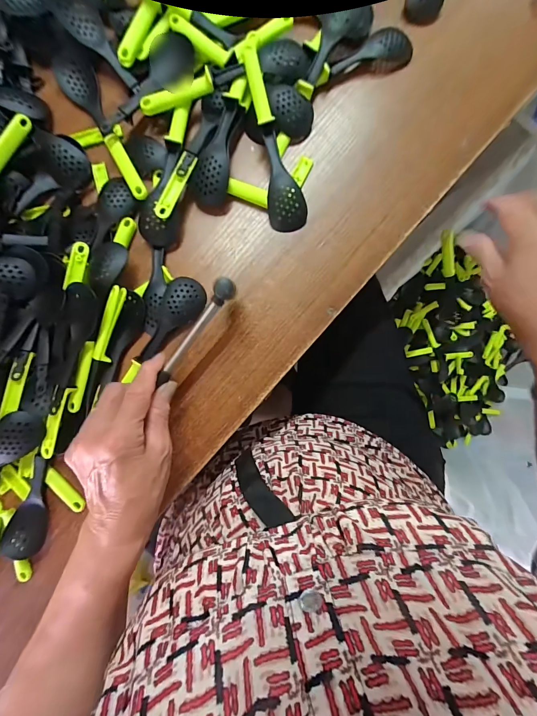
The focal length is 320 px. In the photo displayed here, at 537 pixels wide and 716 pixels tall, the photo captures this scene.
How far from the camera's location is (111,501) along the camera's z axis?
0.843 ft

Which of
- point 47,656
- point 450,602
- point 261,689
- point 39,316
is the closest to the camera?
point 261,689

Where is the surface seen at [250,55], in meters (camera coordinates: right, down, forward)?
(-0.018, -0.297, 0.313)

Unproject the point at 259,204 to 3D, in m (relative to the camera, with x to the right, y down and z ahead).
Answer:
(-0.010, -0.164, 0.341)

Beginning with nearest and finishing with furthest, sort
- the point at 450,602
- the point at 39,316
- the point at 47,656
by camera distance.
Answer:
the point at 450,602 → the point at 47,656 → the point at 39,316

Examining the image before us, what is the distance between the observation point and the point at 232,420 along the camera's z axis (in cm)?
33.7

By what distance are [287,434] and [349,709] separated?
0.932ft

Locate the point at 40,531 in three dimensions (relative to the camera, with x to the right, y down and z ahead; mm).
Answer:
(-235, 179, 330)

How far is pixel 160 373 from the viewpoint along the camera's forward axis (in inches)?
11.54

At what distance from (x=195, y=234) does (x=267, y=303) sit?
0.356 feet

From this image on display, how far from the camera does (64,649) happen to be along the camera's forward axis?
25.6 cm

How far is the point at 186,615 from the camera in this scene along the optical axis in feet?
0.667

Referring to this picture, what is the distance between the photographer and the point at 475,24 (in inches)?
13.72

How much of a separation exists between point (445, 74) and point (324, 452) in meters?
0.434

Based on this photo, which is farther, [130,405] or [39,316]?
[39,316]

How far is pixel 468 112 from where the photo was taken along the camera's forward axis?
1.121 ft

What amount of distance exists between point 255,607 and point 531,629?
0.473 feet

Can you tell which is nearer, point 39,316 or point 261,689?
point 261,689

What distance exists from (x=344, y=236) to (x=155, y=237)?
0.200 m

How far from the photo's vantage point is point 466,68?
34.8 centimetres

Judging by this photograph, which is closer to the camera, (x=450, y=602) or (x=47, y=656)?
(x=450, y=602)

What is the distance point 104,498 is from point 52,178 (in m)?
0.338

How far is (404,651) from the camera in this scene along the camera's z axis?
15.8 centimetres
